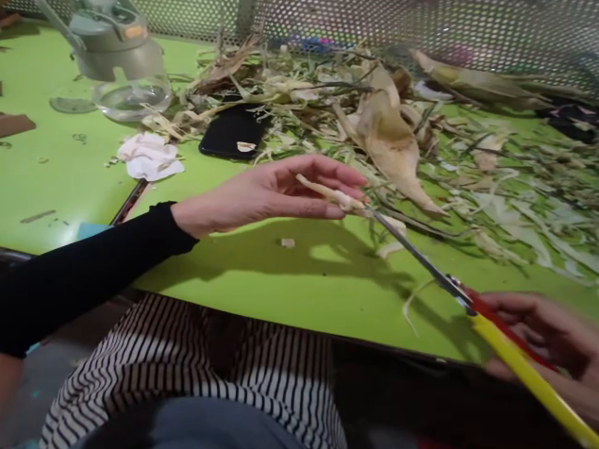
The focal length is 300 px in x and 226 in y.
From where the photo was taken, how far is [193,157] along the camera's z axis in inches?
13.99

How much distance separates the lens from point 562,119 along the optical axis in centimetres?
61.0

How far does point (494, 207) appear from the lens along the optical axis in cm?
44.2

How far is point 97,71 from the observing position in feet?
0.847

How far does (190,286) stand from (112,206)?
144mm

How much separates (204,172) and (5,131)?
0.285 m

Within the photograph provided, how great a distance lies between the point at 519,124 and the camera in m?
0.578

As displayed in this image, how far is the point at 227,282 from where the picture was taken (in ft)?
0.985

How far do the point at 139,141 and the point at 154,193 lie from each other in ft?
0.307

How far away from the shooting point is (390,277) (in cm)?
35.6

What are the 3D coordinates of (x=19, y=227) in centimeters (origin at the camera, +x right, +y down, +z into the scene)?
(-28.8, 1.0, 25.6)

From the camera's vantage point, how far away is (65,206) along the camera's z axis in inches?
10.96

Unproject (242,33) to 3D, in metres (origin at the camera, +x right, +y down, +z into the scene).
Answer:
(-0.094, -0.465, 0.467)

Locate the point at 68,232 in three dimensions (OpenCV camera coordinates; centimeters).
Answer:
(-23.7, 1.6, 27.0)

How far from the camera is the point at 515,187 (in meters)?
0.488

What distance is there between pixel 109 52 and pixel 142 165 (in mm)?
170

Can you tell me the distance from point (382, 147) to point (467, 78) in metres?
0.283
